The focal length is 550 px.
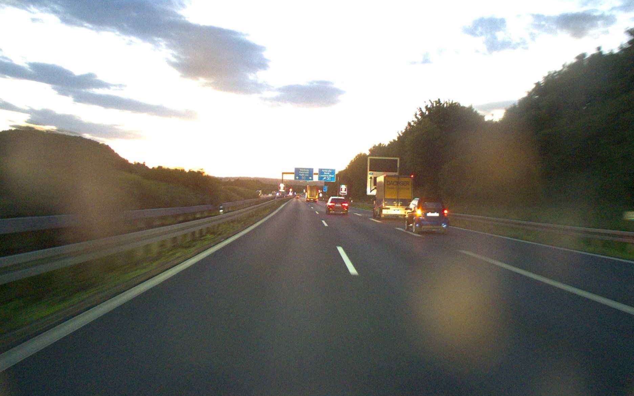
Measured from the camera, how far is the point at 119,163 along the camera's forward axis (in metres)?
11.5

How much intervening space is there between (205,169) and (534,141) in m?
22.0

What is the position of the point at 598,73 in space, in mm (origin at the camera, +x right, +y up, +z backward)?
(22051, 9312, -42685)

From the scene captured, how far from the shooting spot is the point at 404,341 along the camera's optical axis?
592cm

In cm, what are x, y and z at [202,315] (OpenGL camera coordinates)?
(-149, -146, -714)

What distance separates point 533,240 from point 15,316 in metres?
18.9

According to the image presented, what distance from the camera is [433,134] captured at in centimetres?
6305

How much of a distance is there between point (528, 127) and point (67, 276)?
31520mm

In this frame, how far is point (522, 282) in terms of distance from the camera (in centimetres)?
1018

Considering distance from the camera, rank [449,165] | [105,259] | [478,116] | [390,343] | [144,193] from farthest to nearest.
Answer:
[478,116]
[449,165]
[144,193]
[105,259]
[390,343]

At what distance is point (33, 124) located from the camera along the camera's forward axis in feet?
35.4

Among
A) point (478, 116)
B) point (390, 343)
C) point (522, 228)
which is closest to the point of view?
point (390, 343)

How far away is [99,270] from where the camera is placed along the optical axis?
10.3m

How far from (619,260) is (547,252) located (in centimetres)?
236

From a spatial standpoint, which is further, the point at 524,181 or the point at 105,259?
the point at 524,181

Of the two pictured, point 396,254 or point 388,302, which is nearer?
point 388,302

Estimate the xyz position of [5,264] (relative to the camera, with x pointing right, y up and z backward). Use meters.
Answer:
(-3.65, -0.75, -6.44)

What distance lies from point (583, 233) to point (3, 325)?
56.5 ft

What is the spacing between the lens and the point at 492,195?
39.7 meters

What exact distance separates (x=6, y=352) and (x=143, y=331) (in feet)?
4.47

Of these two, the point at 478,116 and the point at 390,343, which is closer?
the point at 390,343

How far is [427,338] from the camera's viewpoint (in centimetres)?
606

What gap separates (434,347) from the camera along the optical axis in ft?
18.9
